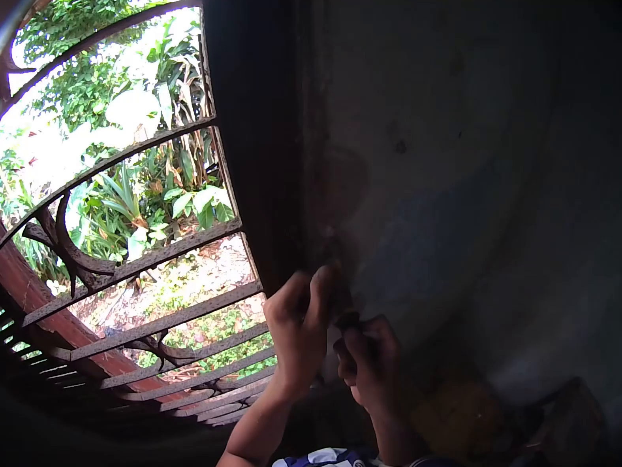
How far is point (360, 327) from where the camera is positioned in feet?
0.87

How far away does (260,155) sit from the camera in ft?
0.74

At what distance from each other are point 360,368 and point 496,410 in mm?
2080

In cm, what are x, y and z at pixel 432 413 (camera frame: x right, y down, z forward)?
(97.1, 147.9, 138.9)

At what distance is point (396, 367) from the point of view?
25.0 cm

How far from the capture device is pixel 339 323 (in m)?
0.26

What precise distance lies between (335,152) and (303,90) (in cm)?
6.0

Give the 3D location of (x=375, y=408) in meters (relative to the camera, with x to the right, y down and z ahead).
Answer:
(0.085, 0.238, 0.258)

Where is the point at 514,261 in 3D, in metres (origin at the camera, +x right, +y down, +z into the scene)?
(1.125, 0.158, 0.993)

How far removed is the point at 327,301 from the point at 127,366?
0.45m

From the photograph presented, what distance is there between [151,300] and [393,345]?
92.61 inches

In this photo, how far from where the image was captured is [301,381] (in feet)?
0.76

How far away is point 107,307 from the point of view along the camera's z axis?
174.1 centimetres

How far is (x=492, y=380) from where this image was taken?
45.17 inches

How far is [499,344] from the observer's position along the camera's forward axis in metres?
1.13

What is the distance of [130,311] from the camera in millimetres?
1794

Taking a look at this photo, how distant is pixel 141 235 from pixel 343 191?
88.60 inches
